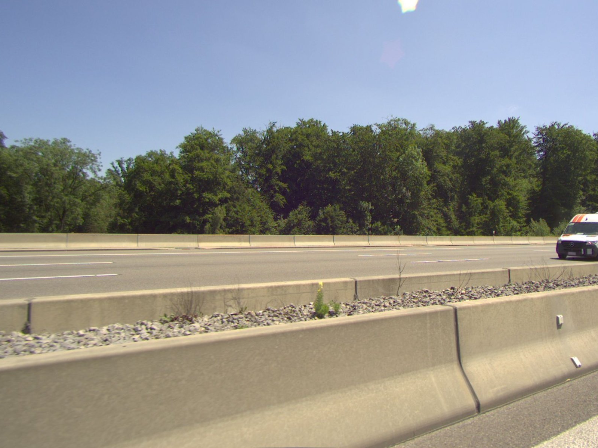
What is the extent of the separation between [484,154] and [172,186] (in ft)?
212

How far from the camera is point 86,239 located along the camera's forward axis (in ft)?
66.3

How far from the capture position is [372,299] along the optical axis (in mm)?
4634

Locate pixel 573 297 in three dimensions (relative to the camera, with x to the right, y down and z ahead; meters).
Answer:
(3.26, 0.84, 4.35)

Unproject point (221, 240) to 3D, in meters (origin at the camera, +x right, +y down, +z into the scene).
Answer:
(-5.04, 1.03, 24.04)

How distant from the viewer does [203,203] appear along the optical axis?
195 ft

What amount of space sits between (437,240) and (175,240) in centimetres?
2362

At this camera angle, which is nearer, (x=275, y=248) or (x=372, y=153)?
(x=275, y=248)

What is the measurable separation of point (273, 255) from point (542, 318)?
13.7m

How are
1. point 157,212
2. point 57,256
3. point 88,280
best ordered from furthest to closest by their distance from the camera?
1. point 157,212
2. point 57,256
3. point 88,280

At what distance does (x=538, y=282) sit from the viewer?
21.1 feet

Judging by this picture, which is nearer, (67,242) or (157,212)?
(67,242)

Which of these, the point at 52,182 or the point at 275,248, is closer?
the point at 275,248

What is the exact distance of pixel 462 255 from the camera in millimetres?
19474

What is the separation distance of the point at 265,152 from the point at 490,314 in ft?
232

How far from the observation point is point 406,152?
68867 millimetres

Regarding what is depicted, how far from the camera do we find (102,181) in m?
77.8

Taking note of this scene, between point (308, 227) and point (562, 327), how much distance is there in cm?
5939

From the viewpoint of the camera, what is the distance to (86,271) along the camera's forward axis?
34.4 ft

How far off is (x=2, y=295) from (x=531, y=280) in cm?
987

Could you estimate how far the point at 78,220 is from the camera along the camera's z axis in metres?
77.1

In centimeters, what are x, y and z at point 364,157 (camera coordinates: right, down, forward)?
(1252, -1218, 6986)

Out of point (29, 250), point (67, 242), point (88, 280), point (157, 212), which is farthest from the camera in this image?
point (157, 212)
